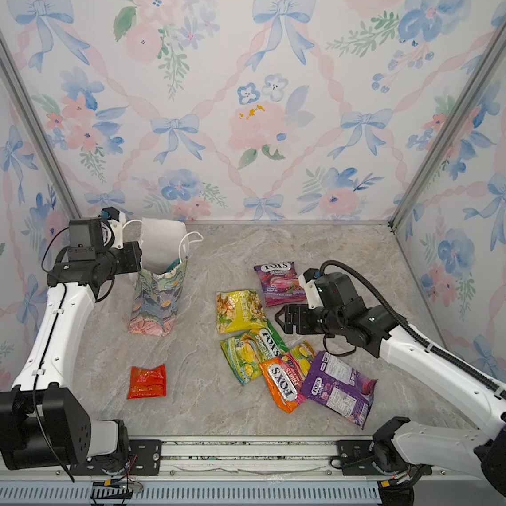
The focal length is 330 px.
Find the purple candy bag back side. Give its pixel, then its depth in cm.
(330, 382), 82.8 cm
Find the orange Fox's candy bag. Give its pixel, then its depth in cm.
(286, 383), 83.9 cm
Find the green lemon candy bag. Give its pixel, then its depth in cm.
(245, 354), 88.2 cm
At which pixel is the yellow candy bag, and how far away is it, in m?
(237, 310), 0.969 m
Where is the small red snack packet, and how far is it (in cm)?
(144, 383), 84.4 cm
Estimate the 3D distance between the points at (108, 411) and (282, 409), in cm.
43.0
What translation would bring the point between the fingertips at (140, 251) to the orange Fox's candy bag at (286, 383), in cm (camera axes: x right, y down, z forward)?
36.6, 33.6, 1.6
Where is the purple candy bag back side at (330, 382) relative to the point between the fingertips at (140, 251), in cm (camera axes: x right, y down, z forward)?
47.3, 32.9, 0.5
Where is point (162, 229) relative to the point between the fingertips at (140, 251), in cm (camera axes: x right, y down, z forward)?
4.2, -5.9, 7.2
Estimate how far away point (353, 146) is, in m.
1.034
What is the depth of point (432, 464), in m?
0.579
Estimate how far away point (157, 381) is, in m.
0.857
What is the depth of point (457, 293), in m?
0.954
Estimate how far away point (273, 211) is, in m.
1.240
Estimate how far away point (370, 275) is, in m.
1.086
